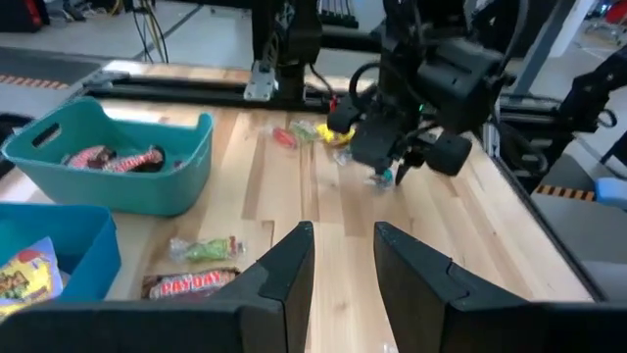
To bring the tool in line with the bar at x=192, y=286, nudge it left.
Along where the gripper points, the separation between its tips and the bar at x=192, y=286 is 15 cm.
